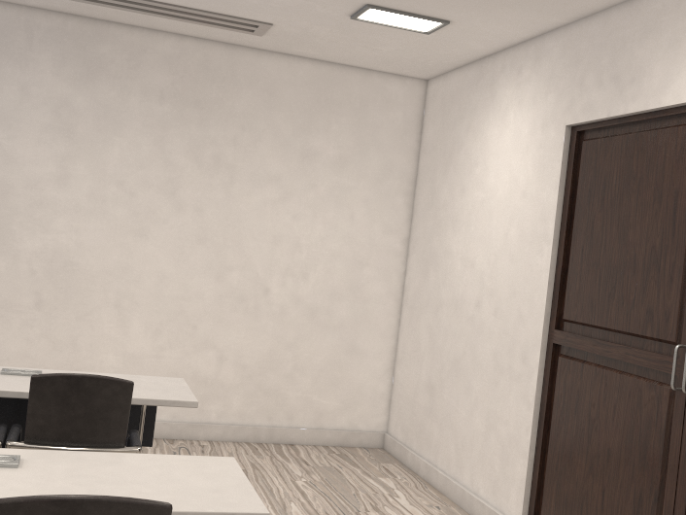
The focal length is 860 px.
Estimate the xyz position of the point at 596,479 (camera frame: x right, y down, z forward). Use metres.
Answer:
(1.24, 1.08, 4.22)

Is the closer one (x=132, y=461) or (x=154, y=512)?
(x=154, y=512)

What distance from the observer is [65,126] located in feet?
19.8

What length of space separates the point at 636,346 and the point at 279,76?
353cm

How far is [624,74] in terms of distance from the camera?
4256 millimetres

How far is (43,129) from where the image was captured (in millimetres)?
5997

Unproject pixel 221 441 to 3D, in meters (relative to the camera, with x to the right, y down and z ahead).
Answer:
(-0.90, 1.36, 6.42)

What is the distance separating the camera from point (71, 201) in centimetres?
607

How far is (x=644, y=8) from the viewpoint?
13.6 ft

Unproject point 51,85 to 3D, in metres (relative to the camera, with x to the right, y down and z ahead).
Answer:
(-2.03, -1.19, 6.00)

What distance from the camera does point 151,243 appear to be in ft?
20.5

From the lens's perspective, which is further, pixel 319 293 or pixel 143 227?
pixel 319 293

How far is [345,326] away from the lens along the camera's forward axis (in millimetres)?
6698

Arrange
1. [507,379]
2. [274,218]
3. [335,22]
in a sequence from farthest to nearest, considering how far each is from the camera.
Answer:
[274,218] → [335,22] → [507,379]

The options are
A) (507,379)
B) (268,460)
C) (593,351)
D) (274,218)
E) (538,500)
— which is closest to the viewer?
(593,351)

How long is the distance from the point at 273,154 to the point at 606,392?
127 inches

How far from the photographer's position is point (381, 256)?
266 inches

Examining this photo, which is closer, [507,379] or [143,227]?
[507,379]

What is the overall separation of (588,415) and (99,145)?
3797mm

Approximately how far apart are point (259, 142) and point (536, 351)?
2.74m

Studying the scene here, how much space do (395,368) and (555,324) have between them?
7.49ft

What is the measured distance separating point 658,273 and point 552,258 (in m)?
0.87

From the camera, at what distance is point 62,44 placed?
6008 mm
